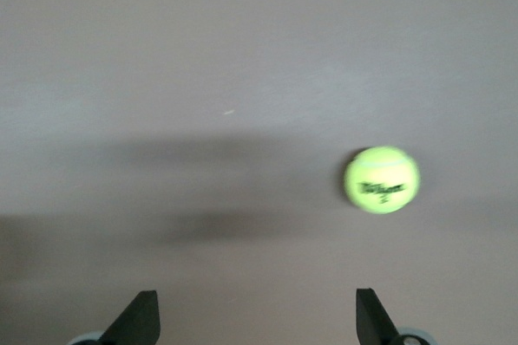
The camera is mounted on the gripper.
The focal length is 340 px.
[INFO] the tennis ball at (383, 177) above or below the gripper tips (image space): above
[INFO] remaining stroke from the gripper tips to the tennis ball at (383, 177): 15 cm
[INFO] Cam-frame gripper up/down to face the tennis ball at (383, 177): up
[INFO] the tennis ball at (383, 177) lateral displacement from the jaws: right: 11 cm
